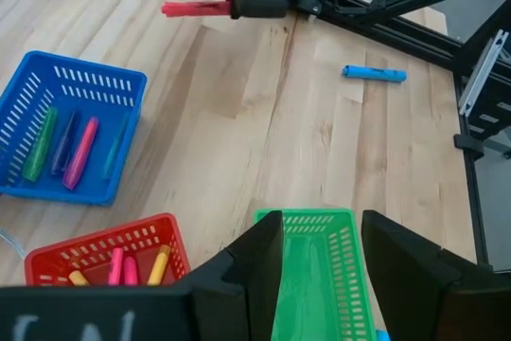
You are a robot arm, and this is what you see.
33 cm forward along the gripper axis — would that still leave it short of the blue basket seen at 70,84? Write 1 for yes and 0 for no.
0
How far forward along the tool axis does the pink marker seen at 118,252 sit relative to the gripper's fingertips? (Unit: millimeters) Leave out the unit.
144
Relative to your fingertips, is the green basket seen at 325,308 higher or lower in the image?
lower
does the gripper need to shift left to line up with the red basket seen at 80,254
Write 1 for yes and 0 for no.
1
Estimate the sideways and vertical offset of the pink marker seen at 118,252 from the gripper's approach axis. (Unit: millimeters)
177 to the left, 111 down
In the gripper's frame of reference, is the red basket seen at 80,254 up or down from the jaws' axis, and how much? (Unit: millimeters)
104 down
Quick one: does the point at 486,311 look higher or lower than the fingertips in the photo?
lower
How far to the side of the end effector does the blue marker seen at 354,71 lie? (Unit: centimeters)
8.4 to the right
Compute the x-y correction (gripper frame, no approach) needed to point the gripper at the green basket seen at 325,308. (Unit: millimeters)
21 to the right, 203 down
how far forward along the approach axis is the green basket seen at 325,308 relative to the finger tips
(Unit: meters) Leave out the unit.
0.173
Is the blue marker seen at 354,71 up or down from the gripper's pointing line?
up
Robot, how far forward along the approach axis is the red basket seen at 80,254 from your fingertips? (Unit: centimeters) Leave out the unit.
13.1
